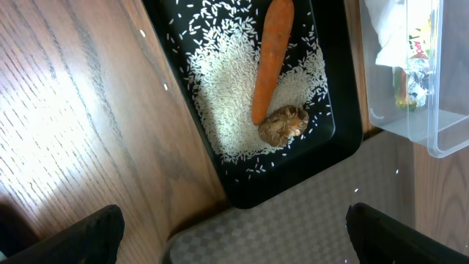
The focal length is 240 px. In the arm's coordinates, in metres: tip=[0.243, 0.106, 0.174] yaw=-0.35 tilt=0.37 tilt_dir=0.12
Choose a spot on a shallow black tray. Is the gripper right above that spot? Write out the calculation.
Shallow black tray: pixel (293, 165)
Spot straight below the gripper: (180, 117)
Offset right in the picture ≈ 0.144 m
Offset up in the picture ≈ -0.073 m
Picture right, in the arm's axes = (cos(yaw), sin(yaw)) = (cos(-0.35), sin(-0.35)) = (0.939, -0.343)
Picture up, in the arm's axes = (-sin(yaw), cos(yaw)) = (0.343, 0.939)
Move = offset right * picture right + offset up * picture up = 0.144 * (0.939, -0.343) + (-0.073) * (0.343, 0.939) = (0.110, -0.118) m
Goal = tip + move = (0.243, 0.106) + (0.110, -0.118) = (0.353, -0.012) m
Length of the move = sqrt(0.110^2 + (-0.118)^2) = 0.161 m
Lined up (within 0.02 m)? 0.161 >= 0.02, so no
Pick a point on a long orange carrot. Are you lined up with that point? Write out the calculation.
Long orange carrot: pixel (270, 59)
Spot straight below the gripper: (180, 117)
Offset right in the picture ≈ 0.091 m
Offset up in the picture ≈ 0.063 m
Picture right, in the arm's axes = (cos(yaw), sin(yaw)) = (cos(-0.35), sin(-0.35)) = (0.939, -0.343)
Picture up, in the arm's axes = (-sin(yaw), cos(yaw)) = (0.343, 0.939)
Move = offset right * picture right + offset up * picture up = 0.091 * (0.939, -0.343) + 0.063 * (0.343, 0.939) = (0.107, 0.028) m
Goal = tip + move = (0.243, 0.106) + (0.107, 0.028) = (0.350, 0.134) m
Length of the move = sqrt(0.107^2 + 0.028^2) = 0.111 m
Lined up (within 0.02 m)? 0.111 >= 0.02, so no
